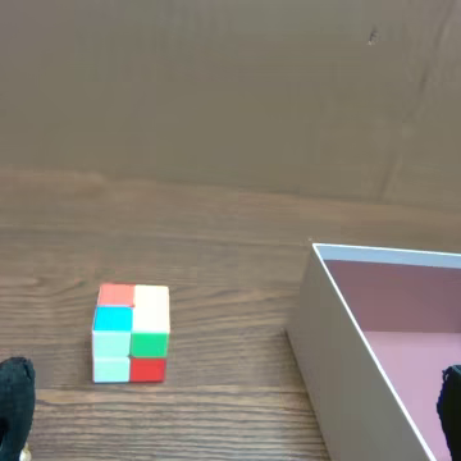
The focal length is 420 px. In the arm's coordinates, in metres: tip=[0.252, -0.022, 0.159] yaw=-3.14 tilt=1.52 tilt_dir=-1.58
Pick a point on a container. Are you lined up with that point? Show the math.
Container: at (354, 365)
Where the gripper would land, going straight down: below the picture
Gap right in the picture ≈ 0.087 m
Gap up in the picture ≈ 0.110 m
Picture right, in the arm's axes = (cos(yaw), sin(yaw)) = (cos(-3.14), sin(-3.14)) = (-1.000, -0.002)
Picture up, in the arm's axes = (-sin(yaw), cos(yaw)) = (0.002, -1.000)
Move = gap right * picture right + gap up * picture up = 0.087 * (-1.000, -0.002) + 0.110 * (0.002, -1.000) = (-0.087, -0.110) m
New position = tip + move = (0.252, -0.022) + (-0.087, -0.110) = (0.165, -0.132) m
Length of the move = sqrt((-0.087)^2 + (-0.110)^2) = 0.140 m
Lined up (within 0.02 m)? 0.140 >= 0.02, so no
